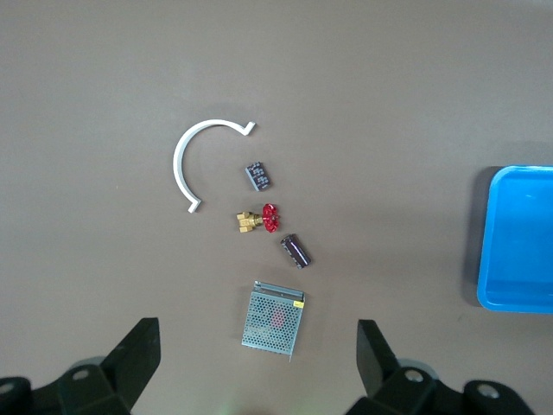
* **the capacitor located at (296, 252) depth from viewpoint:** 0.612 metres
* **the point at (505, 400) range from camera:** 0.092 metres
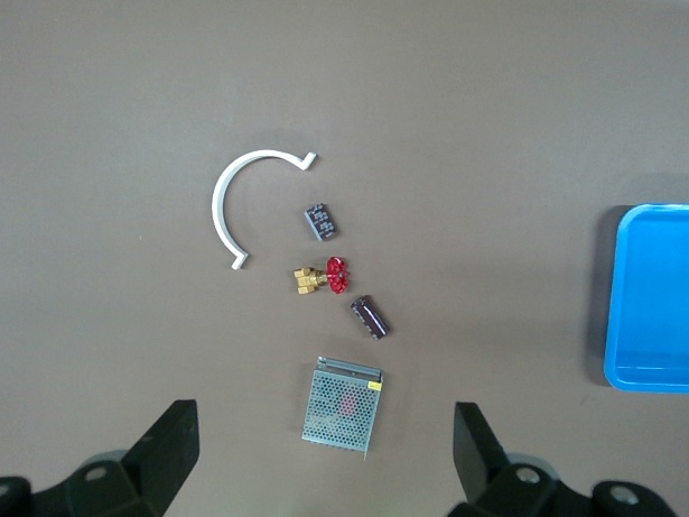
* **the capacitors located at (322, 221) depth from viewpoint:** 0.604 metres
* **the point at (309, 467) range from camera:** 0.681 metres
